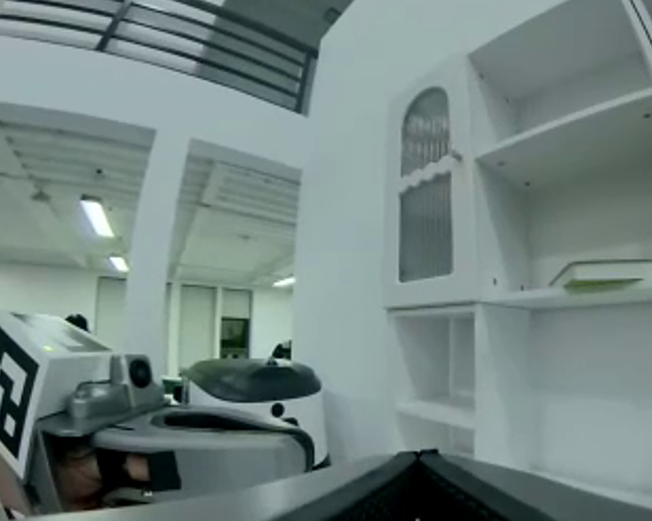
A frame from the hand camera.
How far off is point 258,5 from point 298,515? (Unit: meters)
3.83
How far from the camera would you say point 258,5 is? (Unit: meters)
2.82
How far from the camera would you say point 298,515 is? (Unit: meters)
0.07
